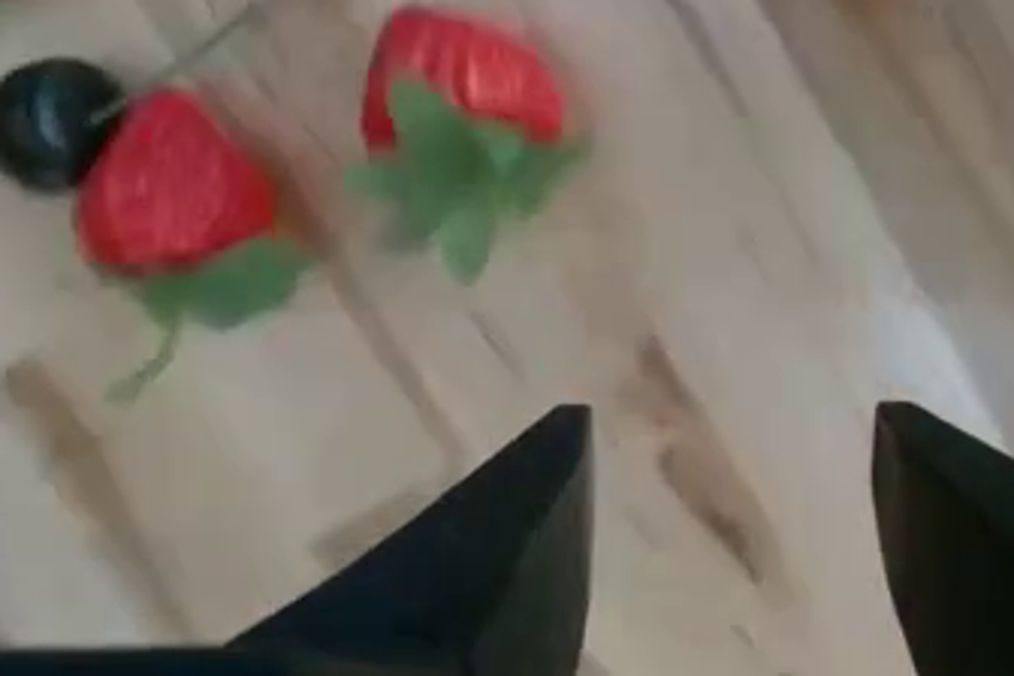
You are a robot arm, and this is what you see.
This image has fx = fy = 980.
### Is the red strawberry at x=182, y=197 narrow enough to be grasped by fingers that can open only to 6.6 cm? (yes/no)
yes

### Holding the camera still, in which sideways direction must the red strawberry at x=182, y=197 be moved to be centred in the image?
right

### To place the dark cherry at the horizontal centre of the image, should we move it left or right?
right

